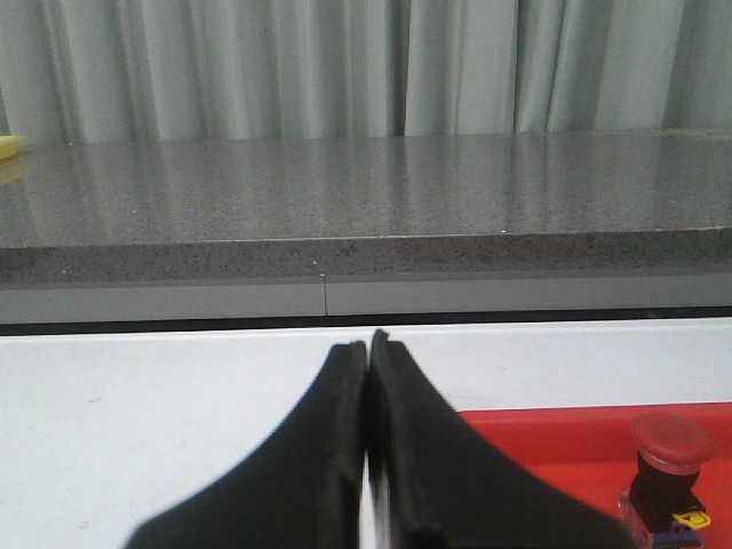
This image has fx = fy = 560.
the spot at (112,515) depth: 14.0 inches.
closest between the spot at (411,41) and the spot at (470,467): The spot at (470,467).
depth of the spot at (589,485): 14.3 inches.
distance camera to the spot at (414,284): 22.5 inches.
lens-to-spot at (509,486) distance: 2.6 inches.
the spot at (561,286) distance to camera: 22.5 inches.
